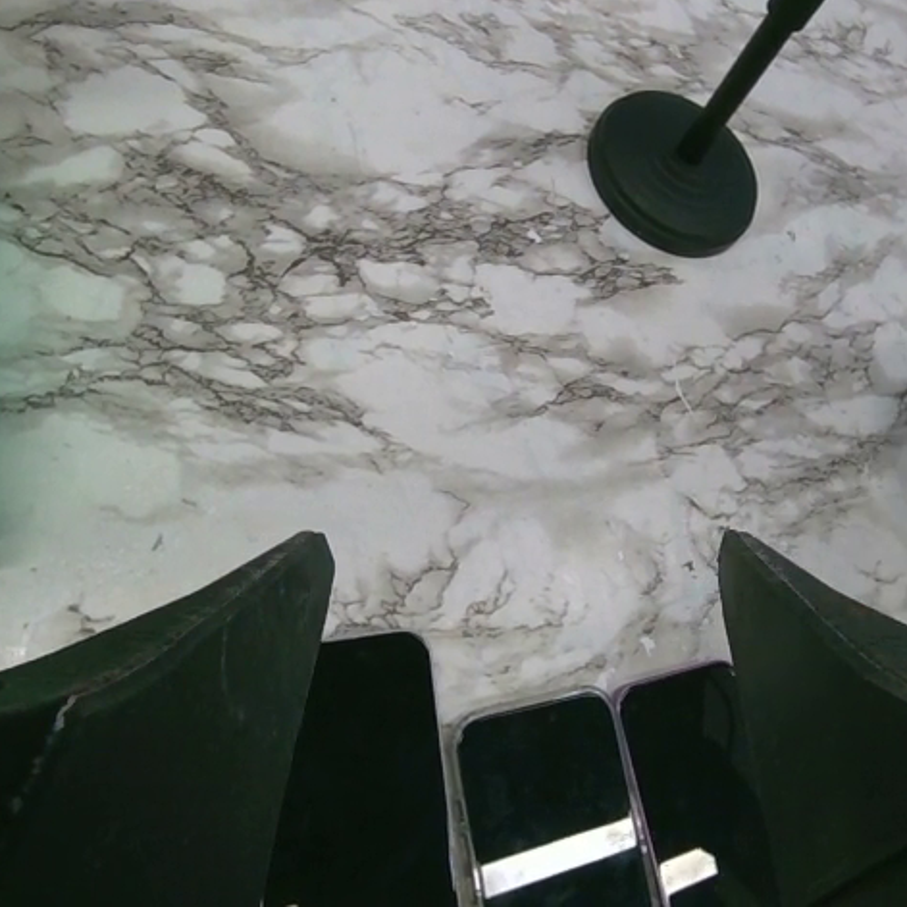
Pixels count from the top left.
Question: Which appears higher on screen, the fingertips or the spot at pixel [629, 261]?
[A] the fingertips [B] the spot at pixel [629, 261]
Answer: B

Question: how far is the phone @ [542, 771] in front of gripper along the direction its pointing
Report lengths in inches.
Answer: 0.7 inches.

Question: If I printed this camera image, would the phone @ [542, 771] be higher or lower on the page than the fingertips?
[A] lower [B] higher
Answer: A

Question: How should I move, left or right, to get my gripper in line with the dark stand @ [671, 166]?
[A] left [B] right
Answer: B

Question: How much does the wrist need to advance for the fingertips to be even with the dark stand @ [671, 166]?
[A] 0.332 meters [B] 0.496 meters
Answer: A

